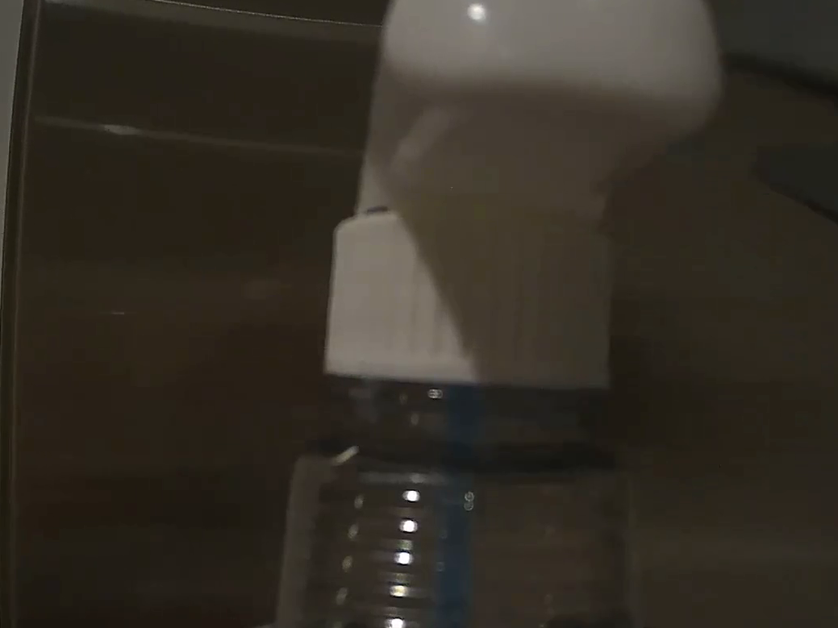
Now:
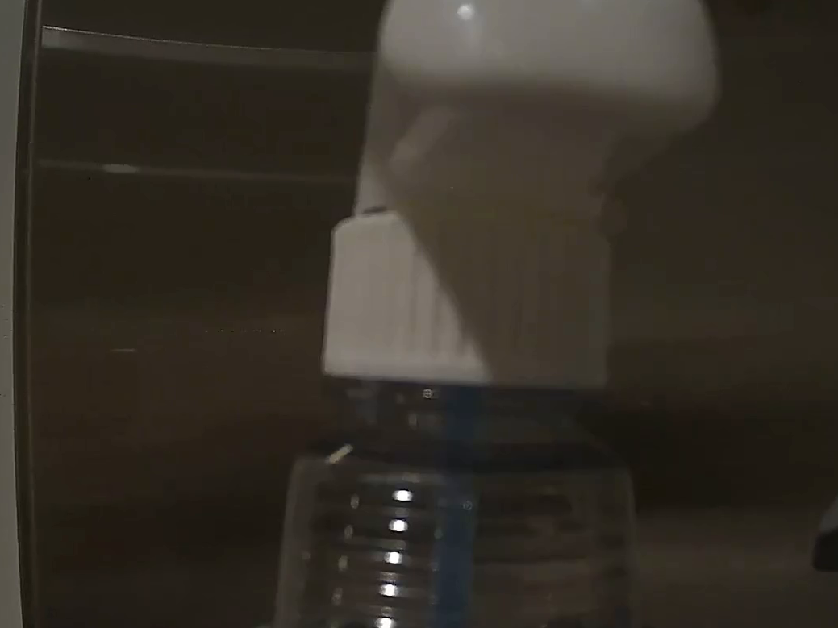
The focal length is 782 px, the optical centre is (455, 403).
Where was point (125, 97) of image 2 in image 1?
[127, 55]
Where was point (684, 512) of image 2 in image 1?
[690, 492]
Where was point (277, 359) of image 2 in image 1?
[282, 332]
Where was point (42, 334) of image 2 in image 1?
[39, 298]
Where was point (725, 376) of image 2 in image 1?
[736, 354]
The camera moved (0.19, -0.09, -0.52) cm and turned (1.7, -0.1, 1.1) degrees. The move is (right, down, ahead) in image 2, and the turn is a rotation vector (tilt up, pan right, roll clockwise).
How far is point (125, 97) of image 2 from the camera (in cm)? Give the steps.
In image 1: (127, 55)
Lens distortion: too large to triangulate
Depth by eye ≈ 23.4 cm
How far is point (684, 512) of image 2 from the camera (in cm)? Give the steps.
In image 1: (690, 492)
Lens distortion: small
Corrected for the turn = (690, 492) rotated by (-1.7, 0.1, -1.1) degrees = (694, 511)
Disparity in x = 694 - 684 = 10 px
Pixels from centre = 694 - 455 = 239 px
Depth = (focal length · move right - pixels from centre · move ahead) / disparity = (782 · 0.19 - 239 · (-0.52)) / 10 = (148.58 - (-124.28)) / 10 = 272.86 / 10 = 27.3 cm
